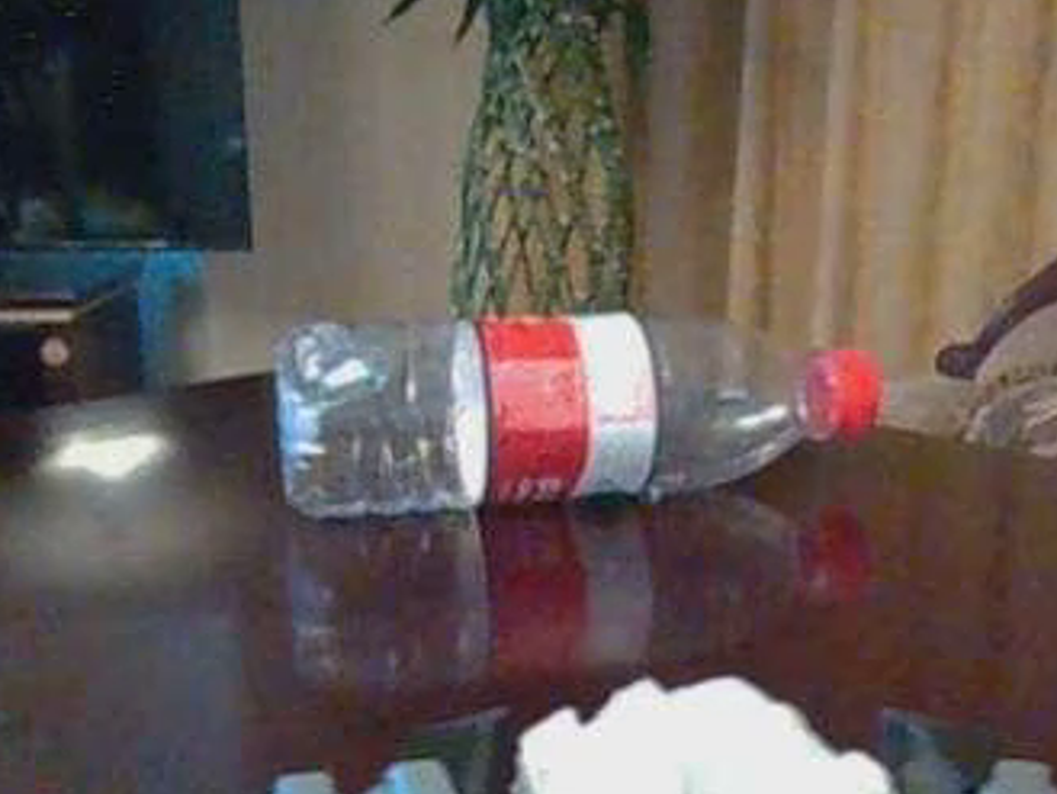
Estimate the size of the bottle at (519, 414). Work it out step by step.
Actual size ≈ 20.9 cm
Edges: (281, 420), (878, 405)
Size in the image = sqrt((878 - 281)^2 + (420 - 405)^2) = 597 px
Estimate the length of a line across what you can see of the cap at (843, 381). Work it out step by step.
Actual size ≈ 3.0 cm
Edges: (843, 351), (843, 435)
Size in the image = 435 - 351 = 84 px
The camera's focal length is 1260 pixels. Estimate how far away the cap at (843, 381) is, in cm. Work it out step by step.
Depth = focal length * actual size / size in the image = 1260 * 3.0 / 84 = 45.0 cm
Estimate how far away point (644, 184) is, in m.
2.720
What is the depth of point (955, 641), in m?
0.321
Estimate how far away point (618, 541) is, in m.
0.392
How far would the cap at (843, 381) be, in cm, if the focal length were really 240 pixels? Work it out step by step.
Depth = focal length * actual size / size in the image = 240 * 3.0 / 84 = 8.6 cm
